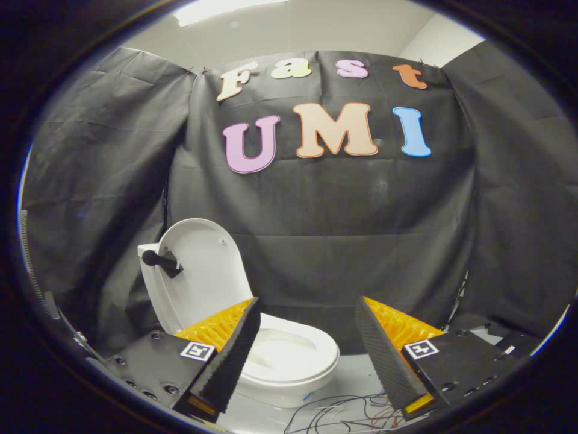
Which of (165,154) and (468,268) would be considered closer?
(468,268)

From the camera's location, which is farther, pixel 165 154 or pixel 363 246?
pixel 165 154

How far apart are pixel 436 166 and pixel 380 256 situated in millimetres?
533

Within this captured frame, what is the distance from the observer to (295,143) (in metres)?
0.784

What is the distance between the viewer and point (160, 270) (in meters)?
0.454

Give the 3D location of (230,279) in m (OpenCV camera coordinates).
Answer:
(-0.221, 0.263, 0.677)

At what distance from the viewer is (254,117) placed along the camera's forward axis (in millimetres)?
823

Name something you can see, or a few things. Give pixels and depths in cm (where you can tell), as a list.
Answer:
- pale floor (356, 377)
- short black knob handle (161, 260): 44.3 cm
- small white ceramic toilet (289, 361)
- small square black-and-white marker tag (197, 351)

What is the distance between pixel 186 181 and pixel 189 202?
0.131 metres

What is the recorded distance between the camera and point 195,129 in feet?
2.956

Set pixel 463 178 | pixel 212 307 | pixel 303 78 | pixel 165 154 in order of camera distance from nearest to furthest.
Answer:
pixel 212 307 → pixel 463 178 → pixel 303 78 → pixel 165 154

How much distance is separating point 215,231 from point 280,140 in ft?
1.657

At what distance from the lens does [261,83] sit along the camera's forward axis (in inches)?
31.50

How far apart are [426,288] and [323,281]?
0.497 metres

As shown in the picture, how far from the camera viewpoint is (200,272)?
583mm

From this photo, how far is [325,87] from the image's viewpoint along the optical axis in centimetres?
73.7

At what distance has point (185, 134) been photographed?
91.0cm

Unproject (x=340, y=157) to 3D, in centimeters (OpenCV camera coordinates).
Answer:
(20.5, -28.5, 75.6)
